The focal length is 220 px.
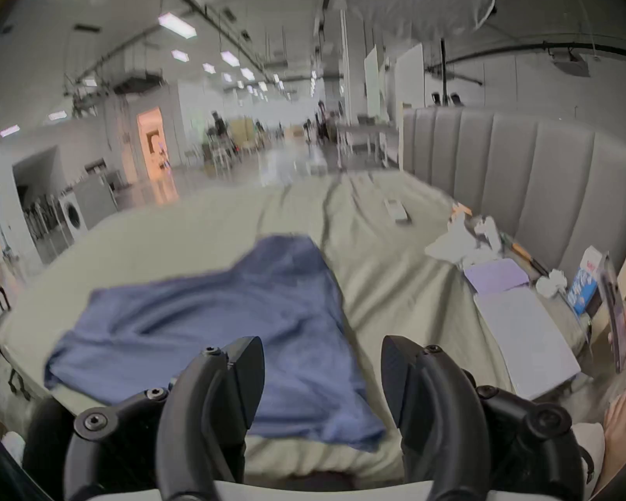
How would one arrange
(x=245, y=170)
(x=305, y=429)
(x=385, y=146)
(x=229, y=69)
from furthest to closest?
(x=229, y=69), (x=245, y=170), (x=385, y=146), (x=305, y=429)

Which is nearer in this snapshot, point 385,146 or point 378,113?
point 378,113

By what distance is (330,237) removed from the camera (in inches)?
22.02

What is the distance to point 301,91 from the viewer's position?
6285 mm

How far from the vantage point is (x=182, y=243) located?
618 millimetres

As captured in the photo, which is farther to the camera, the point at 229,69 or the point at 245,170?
the point at 229,69

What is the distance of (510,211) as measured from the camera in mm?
446

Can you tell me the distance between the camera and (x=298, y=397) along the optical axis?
0.23 metres

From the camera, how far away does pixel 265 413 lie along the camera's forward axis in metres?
0.22

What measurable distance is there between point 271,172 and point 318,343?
4038 mm

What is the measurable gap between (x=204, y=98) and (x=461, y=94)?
343.19 inches

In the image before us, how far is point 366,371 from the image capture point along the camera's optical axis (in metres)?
0.26

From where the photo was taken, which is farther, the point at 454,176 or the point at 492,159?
the point at 454,176

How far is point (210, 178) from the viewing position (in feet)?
13.93

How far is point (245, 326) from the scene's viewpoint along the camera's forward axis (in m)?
0.34

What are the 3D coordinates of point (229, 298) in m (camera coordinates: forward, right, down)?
(0.404, -0.162, 0.093)

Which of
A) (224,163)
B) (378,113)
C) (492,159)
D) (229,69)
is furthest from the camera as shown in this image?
(229,69)

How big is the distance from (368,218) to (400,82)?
330.6 cm

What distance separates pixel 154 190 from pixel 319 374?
587.4 cm

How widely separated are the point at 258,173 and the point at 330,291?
13.182 ft

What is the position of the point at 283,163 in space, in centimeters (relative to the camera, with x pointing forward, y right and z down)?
(448.6, -64.0, -186.7)

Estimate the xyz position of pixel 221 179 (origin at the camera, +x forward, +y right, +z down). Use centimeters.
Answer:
(391.6, -179.1, -134.9)

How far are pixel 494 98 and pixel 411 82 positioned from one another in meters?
7.07
